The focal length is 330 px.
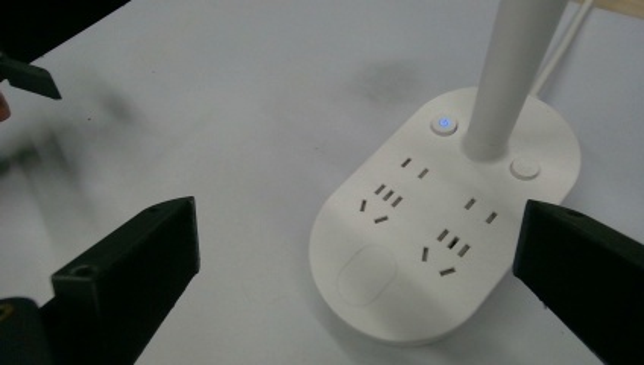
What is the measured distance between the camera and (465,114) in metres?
0.208

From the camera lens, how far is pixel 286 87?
0.302 metres

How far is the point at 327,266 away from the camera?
180mm

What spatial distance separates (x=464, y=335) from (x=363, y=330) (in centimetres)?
5.8

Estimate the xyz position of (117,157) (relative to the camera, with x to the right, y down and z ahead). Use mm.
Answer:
(-191, -23, 308)

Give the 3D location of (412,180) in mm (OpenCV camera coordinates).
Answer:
(54, -1, 195)

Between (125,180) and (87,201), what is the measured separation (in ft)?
0.125

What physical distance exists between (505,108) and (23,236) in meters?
0.378

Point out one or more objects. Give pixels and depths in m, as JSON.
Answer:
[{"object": "stem", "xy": [518, 69], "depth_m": 0.134}]

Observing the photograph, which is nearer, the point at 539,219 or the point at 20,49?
the point at 539,219

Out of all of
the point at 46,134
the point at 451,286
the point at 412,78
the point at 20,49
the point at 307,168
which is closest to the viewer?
the point at 451,286

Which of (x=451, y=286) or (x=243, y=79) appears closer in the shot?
(x=451, y=286)

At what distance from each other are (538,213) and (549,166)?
0.121 metres

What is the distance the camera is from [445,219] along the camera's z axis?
0.178 m

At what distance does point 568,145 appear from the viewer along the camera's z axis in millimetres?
185

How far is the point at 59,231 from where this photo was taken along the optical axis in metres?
0.279

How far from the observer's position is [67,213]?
0.287 metres

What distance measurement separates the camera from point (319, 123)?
0.272 meters
